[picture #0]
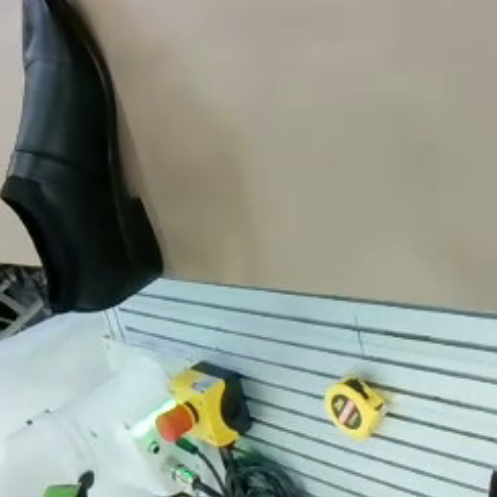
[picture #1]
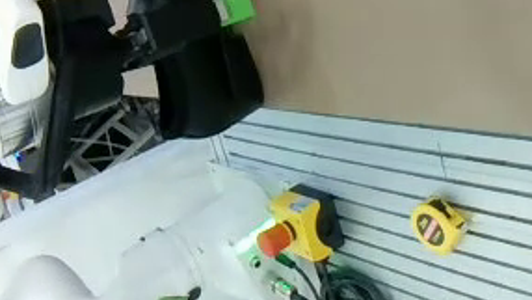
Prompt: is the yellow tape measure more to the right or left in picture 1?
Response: right

